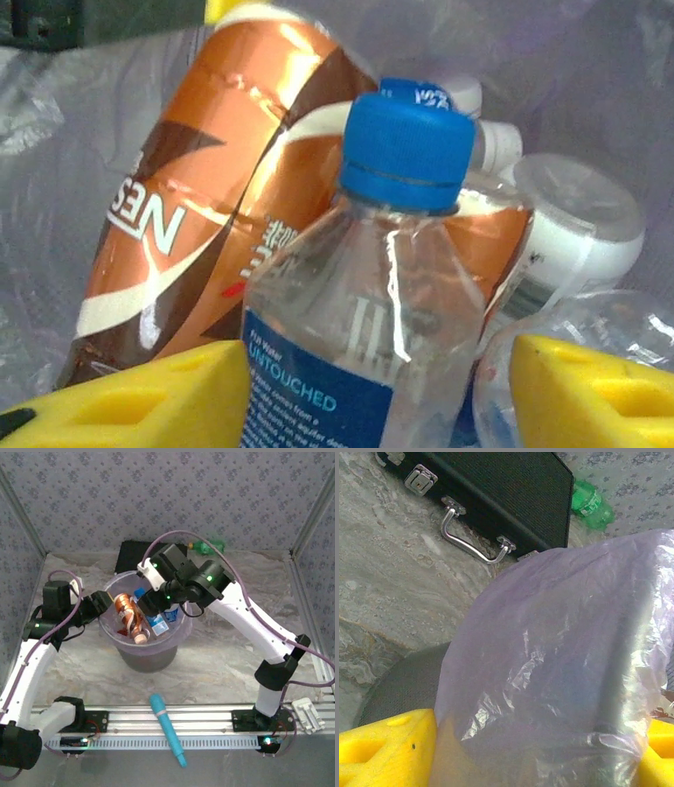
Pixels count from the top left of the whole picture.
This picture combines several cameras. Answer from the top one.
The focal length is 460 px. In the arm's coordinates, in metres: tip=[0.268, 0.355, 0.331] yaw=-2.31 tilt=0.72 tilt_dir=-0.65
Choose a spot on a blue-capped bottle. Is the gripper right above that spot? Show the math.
Blue-capped bottle: pixel (397, 258)
Going straight down, the gripper lands at: (380, 359)
Offset right in the picture ≈ 0.004 m
Offset up in the picture ≈ 0.021 m
Picture right, in the arm's axes = (cos(yaw), sin(yaw)) = (cos(-2.31), sin(-2.31)) = (-0.674, -0.739)
Picture up, in the arm's axes = (-sin(yaw), cos(yaw)) = (0.739, -0.674)
Move = offset right × picture right + offset up × picture up = 0.004 × (-0.674, -0.739) + 0.021 × (0.739, -0.674) = (0.013, -0.017) m
Goal = tip + move = (0.268, 0.355) + (0.013, -0.017) = (0.281, 0.338) m
Distance to move = √(0.013² + (-0.017)²) = 0.021 m
Lined up (within 0.02 m)? 0.021 ≥ 0.02, so no
